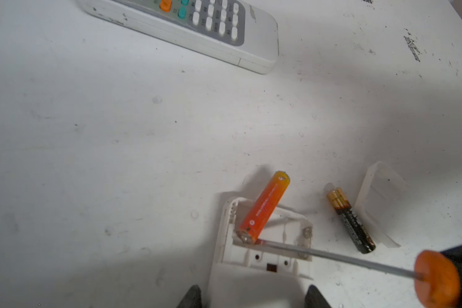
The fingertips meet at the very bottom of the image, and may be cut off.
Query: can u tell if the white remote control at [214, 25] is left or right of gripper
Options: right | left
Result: left
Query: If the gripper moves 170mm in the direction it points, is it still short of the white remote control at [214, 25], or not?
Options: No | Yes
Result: No
